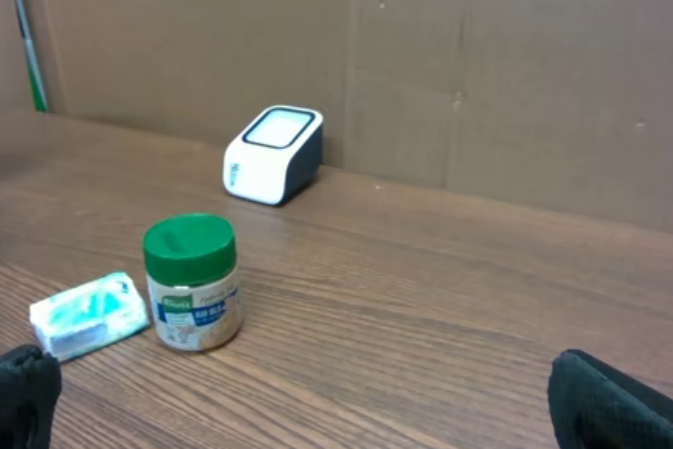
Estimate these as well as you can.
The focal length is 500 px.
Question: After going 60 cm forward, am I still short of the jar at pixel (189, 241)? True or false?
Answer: False

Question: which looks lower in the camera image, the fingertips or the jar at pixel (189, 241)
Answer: The fingertips

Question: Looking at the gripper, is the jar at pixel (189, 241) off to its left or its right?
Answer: left

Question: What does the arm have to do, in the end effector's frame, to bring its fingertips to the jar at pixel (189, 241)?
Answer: Left 9.0 cm; down 10.9 cm; forward 23.5 cm

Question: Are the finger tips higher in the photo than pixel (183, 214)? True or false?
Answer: False

